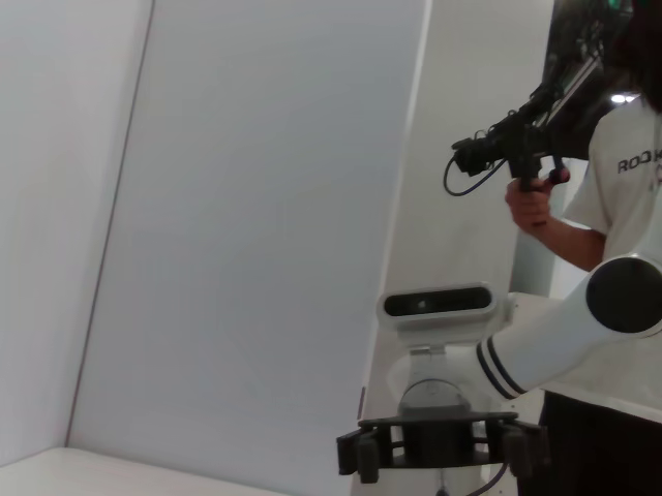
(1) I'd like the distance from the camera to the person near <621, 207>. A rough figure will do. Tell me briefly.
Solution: About 1.18 meters from the camera.
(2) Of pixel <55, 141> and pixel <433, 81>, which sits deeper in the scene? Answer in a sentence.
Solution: It's pixel <433, 81>.
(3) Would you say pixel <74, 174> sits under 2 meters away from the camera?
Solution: yes
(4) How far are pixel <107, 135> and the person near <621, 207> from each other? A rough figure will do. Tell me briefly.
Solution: roughly 0.91 meters
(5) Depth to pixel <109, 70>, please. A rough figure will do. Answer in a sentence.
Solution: It's about 0.83 meters away.
